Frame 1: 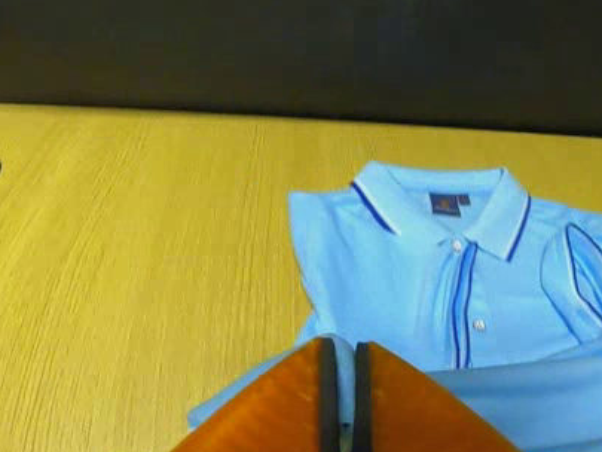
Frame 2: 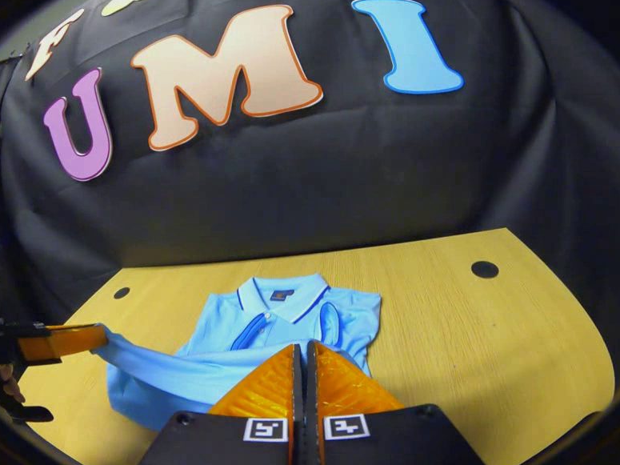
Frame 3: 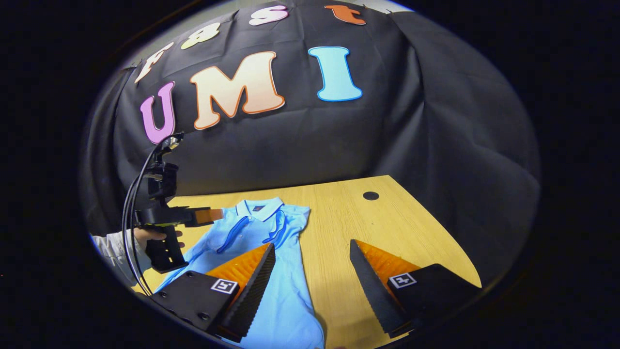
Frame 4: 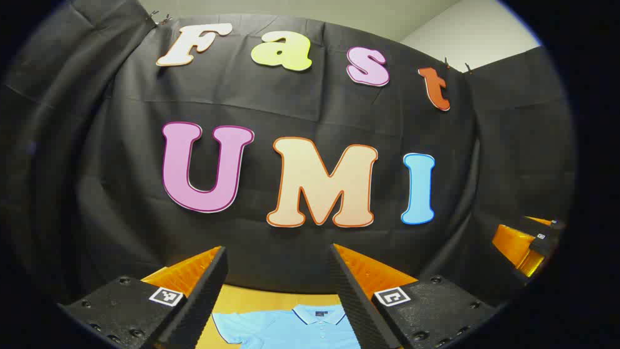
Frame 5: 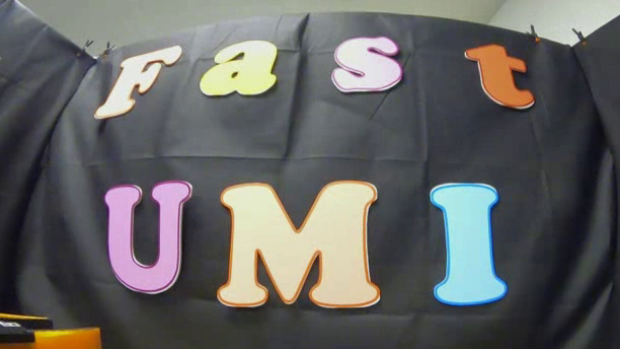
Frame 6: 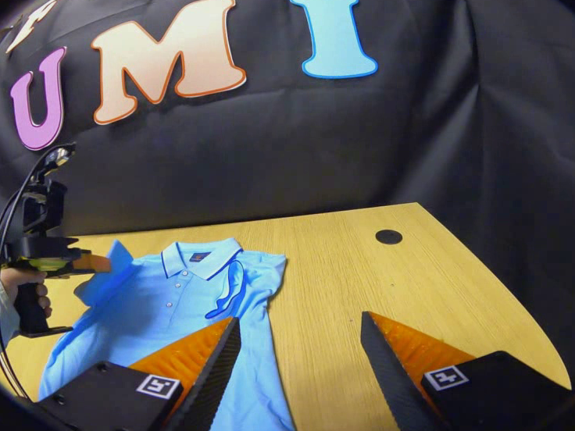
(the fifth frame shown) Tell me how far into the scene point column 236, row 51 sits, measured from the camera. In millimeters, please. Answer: 991 mm.
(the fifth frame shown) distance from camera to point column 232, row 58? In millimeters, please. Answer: 983 mm.
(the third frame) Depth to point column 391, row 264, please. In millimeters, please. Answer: 87 mm.
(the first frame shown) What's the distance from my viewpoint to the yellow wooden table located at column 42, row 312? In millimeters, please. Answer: 296 mm.
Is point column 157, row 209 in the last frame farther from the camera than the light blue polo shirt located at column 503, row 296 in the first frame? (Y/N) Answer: Y.
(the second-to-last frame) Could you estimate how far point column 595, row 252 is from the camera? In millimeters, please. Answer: 579 mm.
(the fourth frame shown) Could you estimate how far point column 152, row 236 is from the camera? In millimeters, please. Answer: 508 mm.
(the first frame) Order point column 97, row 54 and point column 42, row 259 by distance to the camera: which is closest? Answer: Point column 42, row 259.
